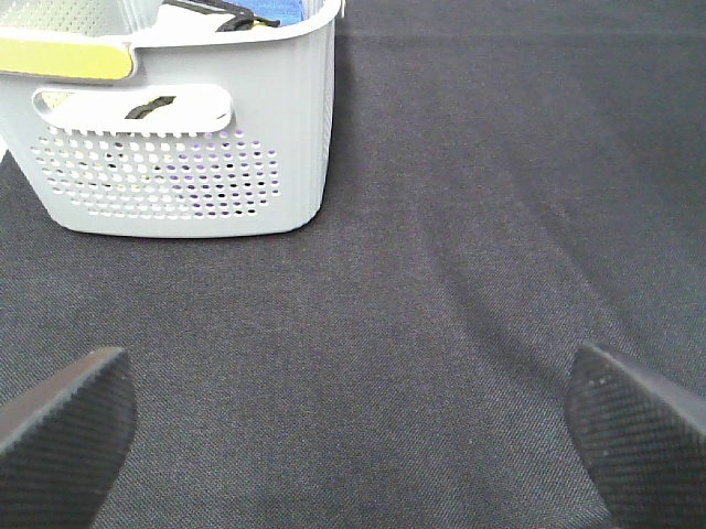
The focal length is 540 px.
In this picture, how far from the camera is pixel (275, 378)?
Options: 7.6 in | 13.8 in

13.8 in

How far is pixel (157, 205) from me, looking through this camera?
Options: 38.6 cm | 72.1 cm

38.6 cm

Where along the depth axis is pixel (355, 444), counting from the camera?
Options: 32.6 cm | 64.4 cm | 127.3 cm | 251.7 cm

32.6 cm

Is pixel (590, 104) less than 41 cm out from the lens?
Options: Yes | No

No

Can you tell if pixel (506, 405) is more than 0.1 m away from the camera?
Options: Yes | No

Yes

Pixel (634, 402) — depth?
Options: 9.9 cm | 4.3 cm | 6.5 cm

9.9 cm

